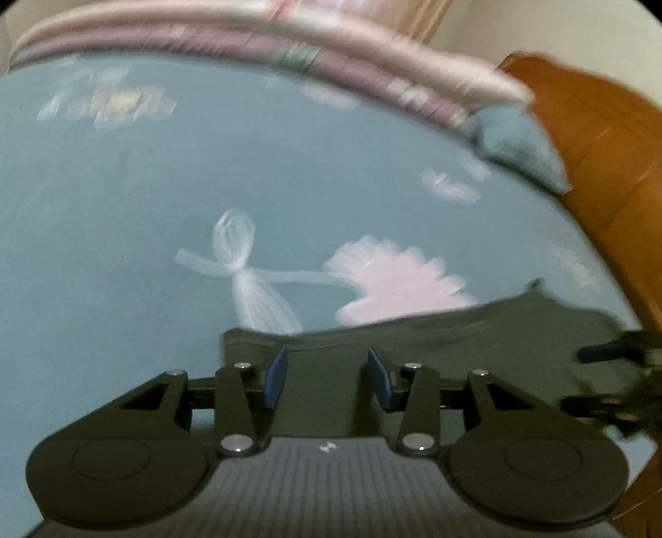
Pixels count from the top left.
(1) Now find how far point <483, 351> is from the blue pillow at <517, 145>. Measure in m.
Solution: about 0.856 m
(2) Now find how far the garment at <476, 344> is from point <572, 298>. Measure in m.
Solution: about 0.350 m
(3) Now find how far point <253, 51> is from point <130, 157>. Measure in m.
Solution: about 0.620 m
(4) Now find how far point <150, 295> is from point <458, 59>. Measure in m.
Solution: about 1.222 m
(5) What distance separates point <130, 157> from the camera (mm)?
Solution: about 251 mm
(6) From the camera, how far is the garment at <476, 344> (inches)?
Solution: about 9.0 in
